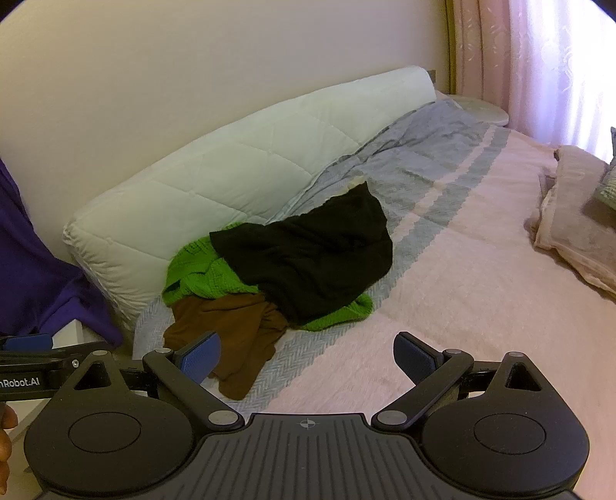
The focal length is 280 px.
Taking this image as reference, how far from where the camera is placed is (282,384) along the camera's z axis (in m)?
0.441

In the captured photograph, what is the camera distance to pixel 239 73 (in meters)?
0.668

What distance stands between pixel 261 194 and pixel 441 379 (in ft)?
2.240

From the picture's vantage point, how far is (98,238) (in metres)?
0.534

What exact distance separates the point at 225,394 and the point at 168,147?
0.599 meters

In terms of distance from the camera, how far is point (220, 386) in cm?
44.9

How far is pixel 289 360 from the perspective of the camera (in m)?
0.469

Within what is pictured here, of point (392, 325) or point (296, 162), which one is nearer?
point (392, 325)

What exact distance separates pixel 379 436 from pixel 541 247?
26.89 inches

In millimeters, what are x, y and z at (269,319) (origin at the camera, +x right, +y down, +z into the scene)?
(-59, 107, 514)

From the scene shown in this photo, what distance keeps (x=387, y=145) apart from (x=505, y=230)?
1.441 ft

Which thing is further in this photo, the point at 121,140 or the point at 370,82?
the point at 370,82

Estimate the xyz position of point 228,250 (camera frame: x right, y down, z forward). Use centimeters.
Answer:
(-16.4, -2.3, 62.4)

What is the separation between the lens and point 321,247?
0.594 meters

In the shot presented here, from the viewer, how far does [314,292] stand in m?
0.527

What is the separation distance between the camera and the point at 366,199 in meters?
0.644

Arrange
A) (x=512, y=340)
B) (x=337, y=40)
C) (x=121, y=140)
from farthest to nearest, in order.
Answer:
(x=337, y=40)
(x=121, y=140)
(x=512, y=340)
